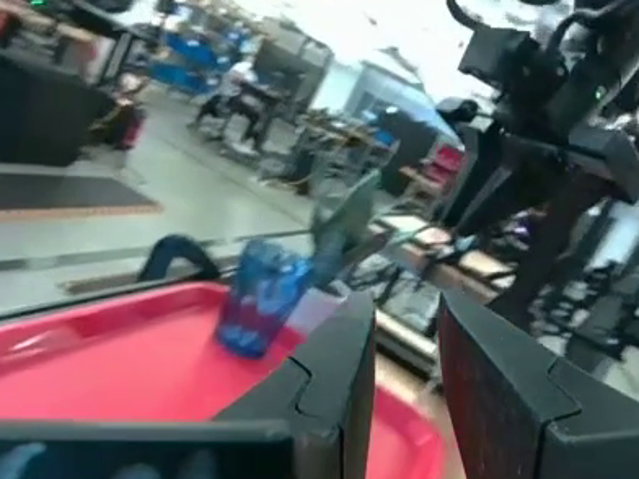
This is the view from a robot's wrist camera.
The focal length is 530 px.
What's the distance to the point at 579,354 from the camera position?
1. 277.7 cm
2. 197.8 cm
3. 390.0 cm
2.
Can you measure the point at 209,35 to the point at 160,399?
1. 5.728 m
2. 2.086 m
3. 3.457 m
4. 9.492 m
1.
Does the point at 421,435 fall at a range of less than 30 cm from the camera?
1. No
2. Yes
1.
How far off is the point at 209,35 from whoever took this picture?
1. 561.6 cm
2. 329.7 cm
1.
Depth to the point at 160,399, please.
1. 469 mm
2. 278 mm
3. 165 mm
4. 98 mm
1.
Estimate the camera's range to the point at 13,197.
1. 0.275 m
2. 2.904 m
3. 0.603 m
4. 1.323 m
2.
